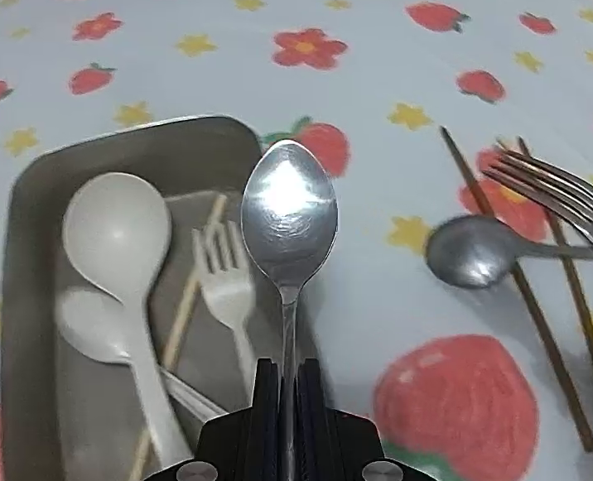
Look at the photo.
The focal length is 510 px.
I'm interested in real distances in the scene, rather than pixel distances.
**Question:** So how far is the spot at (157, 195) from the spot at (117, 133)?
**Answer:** It comes to 3.7 cm.

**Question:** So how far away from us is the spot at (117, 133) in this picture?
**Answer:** 23.6 cm, roughly.

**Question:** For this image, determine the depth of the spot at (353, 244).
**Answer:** The spot at (353, 244) sits about 26.3 cm away.

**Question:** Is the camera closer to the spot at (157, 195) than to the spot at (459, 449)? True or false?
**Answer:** false

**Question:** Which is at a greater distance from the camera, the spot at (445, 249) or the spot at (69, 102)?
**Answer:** It's the spot at (69, 102).

